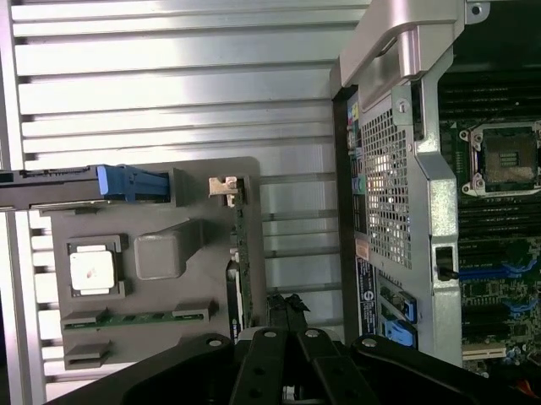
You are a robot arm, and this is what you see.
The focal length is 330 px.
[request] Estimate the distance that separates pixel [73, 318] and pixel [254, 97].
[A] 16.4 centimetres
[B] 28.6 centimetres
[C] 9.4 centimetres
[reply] B
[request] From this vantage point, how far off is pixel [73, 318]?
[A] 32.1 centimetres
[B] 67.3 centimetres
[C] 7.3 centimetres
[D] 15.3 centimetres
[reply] A
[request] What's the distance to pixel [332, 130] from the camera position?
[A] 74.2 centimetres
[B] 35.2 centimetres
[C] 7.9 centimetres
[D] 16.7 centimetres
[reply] B
